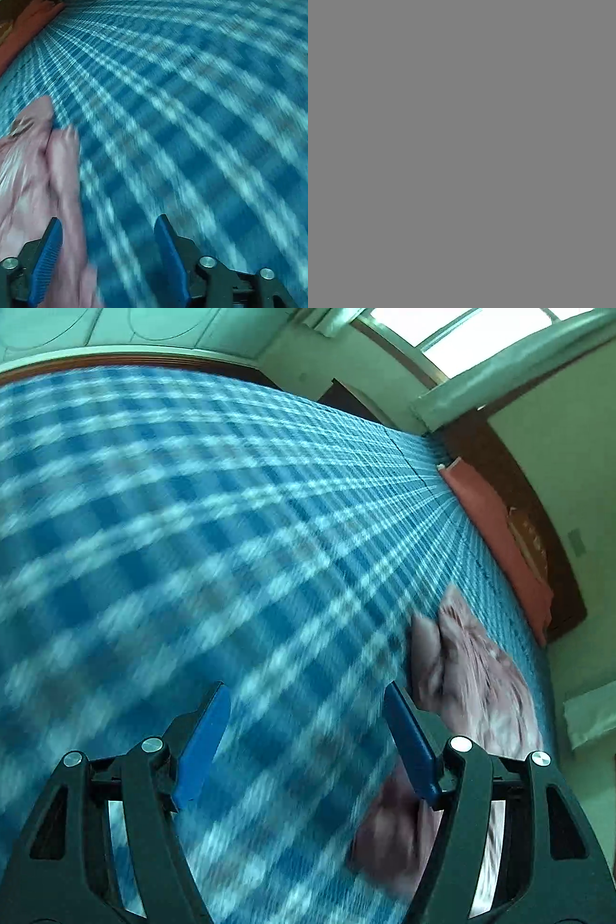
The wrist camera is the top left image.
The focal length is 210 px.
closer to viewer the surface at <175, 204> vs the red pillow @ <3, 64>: The surface at <175, 204>.
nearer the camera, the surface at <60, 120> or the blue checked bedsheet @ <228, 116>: The blue checked bedsheet @ <228, 116>.
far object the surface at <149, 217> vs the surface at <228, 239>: The surface at <149, 217>.
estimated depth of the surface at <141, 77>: 9.5 inches.
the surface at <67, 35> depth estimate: 21.2 inches.
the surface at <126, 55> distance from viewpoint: 11.3 inches.
